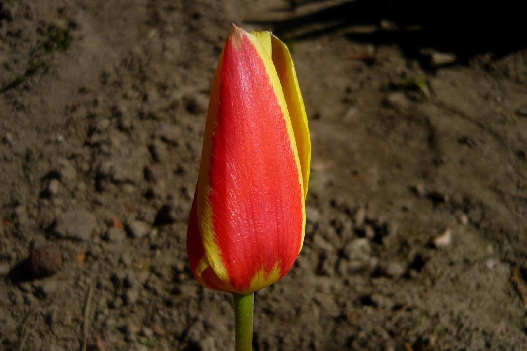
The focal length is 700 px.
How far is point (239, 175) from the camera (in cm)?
19.7
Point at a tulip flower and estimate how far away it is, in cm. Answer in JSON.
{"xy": [250, 170], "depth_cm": 19.8}
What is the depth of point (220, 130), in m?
0.194
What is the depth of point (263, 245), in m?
0.204
